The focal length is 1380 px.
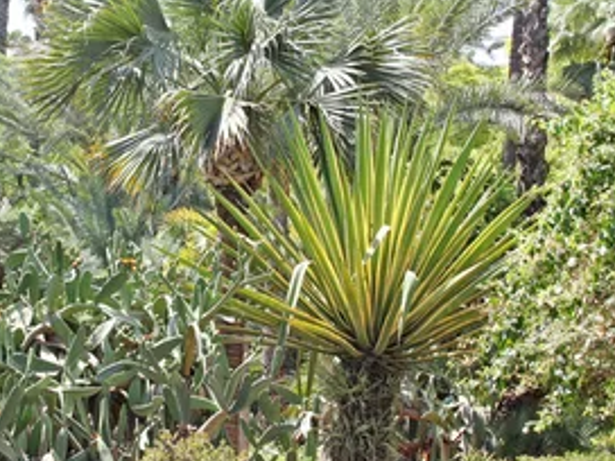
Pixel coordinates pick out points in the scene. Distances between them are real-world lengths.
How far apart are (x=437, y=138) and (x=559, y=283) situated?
3623 millimetres

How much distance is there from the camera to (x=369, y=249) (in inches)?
412

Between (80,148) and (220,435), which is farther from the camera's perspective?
(80,148)

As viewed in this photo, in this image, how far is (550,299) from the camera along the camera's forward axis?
24.3ft

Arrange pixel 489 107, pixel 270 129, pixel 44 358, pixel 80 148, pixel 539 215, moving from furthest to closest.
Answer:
pixel 80 148 > pixel 489 107 > pixel 270 129 > pixel 44 358 > pixel 539 215

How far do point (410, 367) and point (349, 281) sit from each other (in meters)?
1.01

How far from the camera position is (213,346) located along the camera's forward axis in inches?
397

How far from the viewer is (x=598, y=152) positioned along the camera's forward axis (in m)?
7.13

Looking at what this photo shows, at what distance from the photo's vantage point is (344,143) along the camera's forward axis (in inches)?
524

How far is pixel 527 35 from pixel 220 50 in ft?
21.0

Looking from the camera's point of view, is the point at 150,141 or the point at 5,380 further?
the point at 150,141

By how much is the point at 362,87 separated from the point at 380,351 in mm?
3496

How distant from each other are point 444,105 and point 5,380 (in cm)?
1190

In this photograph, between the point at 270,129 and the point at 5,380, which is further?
the point at 270,129

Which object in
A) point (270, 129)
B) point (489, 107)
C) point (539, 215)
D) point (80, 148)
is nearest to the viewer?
point (539, 215)

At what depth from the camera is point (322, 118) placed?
11533 millimetres

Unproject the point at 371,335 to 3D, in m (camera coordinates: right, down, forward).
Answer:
(0.50, 0.82, 10.87)

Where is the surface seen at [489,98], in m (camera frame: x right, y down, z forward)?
(2.51, -1.83, 19.57)

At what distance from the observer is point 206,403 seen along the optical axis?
9689mm

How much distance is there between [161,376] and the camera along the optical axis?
9.47 metres

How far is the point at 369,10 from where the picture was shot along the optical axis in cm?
2160

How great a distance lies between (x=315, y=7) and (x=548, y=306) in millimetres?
7198

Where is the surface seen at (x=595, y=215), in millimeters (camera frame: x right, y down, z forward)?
(1469, -74, 7270)
